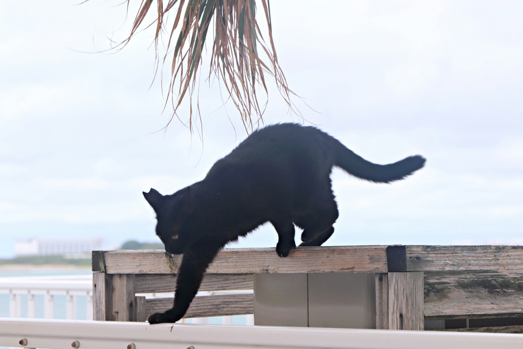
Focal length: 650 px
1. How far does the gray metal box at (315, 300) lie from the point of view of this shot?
1.72 metres.
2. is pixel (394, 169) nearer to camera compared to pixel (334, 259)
Nope.
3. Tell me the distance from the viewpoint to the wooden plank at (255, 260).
1.75 metres.
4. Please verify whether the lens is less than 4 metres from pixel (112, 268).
Yep.
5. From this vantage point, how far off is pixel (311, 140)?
1.86 metres.
